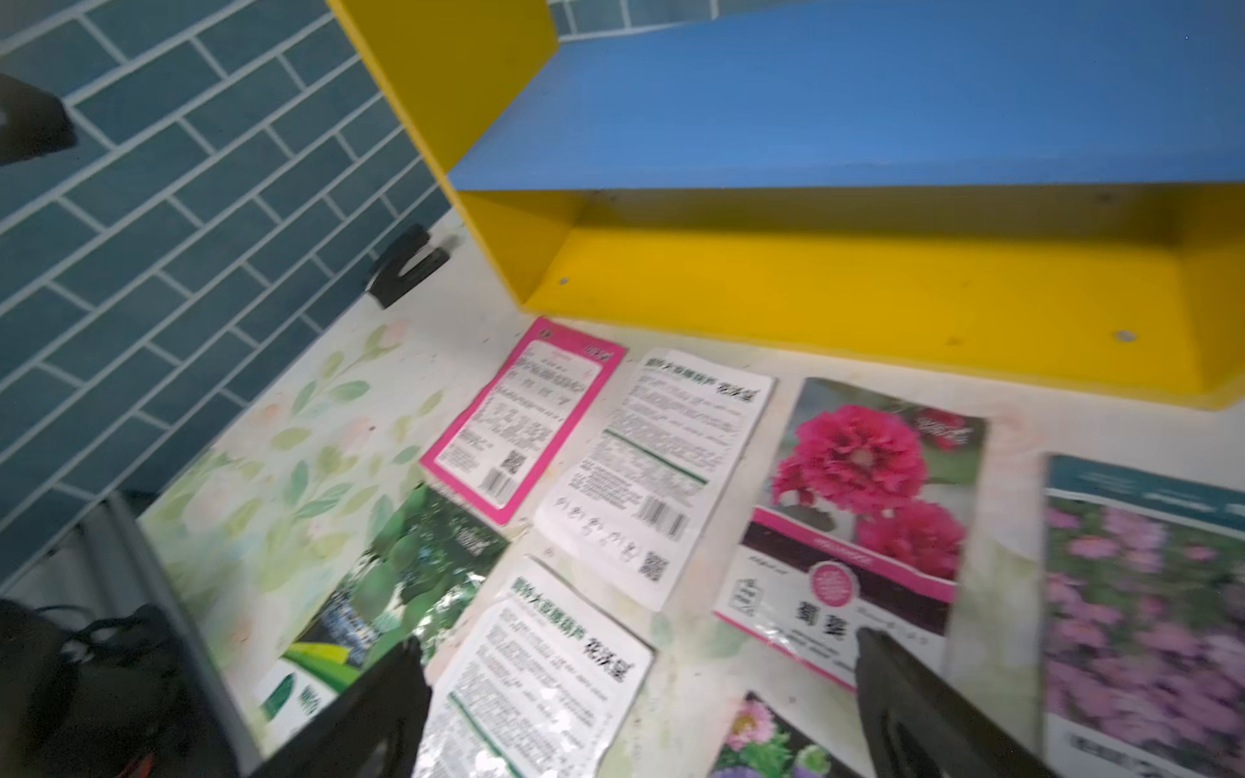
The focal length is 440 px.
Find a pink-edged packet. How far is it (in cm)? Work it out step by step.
Location: (490, 458)
Endpoints: (461, 495), (576, 330)
Span in the image = √((576 - 461)² + (495 - 330)²) = 201 px
Actual span ≈ 17.5 cm
Depth = focal length · actual span / span in the image = 440 · 17.5 / 201 = 38.3 cm
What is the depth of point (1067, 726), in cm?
19.7
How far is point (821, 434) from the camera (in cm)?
30.3
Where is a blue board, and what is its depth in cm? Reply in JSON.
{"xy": [832, 93], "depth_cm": 26.0}
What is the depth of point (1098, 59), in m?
0.212
